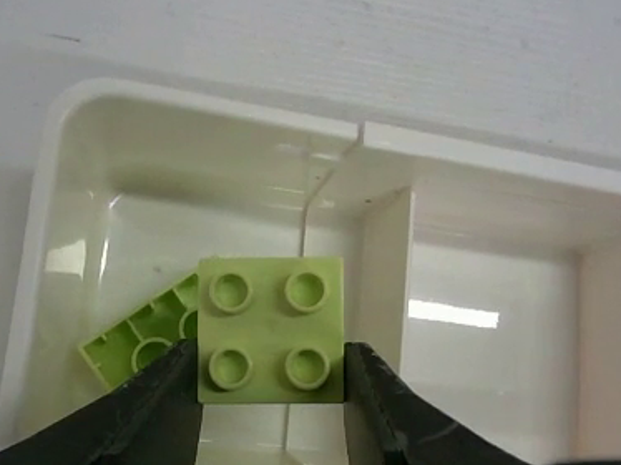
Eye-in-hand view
Q1. Work out how much farther the surface at (361, 63) lies from the camera than the square green lego at (273, 329) does.
[A] 18.6 cm
[B] 33.2 cm
[C] 10.4 cm
A1. C

Q2. At what distance from the camera does the surface at (430, 299) appear?
[A] 74.2 cm
[B] 33.8 cm
[C] 50.1 cm
[D] 22.8 cm
A2. D

Q3. Depth reading at the surface at (256, 24)?
[A] 45.5 cm
[B] 23.7 cm
A3. B

Q4. Which is the more faraway one, the surface at (171, 382) or the surface at (87, 314)?
[A] the surface at (87, 314)
[B] the surface at (171, 382)
A4. A

Q5. Please report the distance between the lens and the surface at (128, 279).
[A] 29.6 cm
[B] 20.6 cm
[C] 14.3 cm
A5. B

Q6. How far does the square green lego at (273, 329) sit from the surface at (87, 314)?
[A] 8.4 cm
[B] 4.1 cm
A6. A

Q7. Judging from the image, how far is the surface at (613, 155) from the surface at (128, 279)?
[A] 67.5 cm
[B] 36.3 cm
[C] 10.5 cm
[D] 19.5 cm
A7. D

